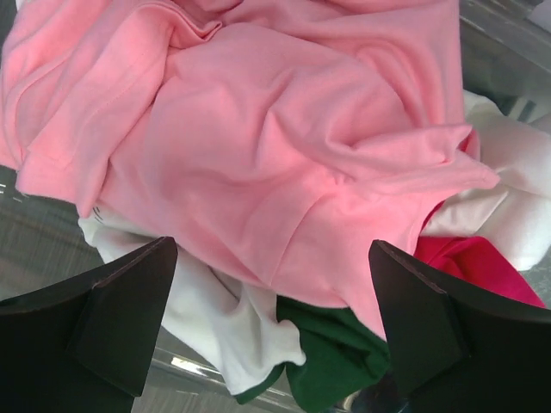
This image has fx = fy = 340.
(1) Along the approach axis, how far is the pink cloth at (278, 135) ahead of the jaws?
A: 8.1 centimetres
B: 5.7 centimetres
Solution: B
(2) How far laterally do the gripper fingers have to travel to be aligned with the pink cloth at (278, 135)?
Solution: right 0.3 centimetres
